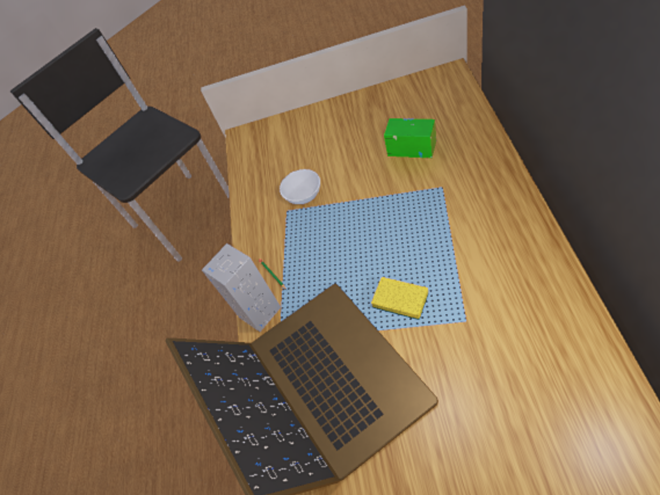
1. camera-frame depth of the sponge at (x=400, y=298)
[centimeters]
The sponge at (x=400, y=298) sits about 108.4 cm away.
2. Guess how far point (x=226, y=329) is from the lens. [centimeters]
Looks like 209.1 cm.
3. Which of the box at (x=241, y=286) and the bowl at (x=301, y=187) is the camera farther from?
The more distant is the bowl.
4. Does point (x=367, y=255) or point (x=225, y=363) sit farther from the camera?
That would be point (x=367, y=255).
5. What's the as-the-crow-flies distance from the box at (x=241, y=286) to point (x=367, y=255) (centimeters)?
I'd say 32.5 cm.
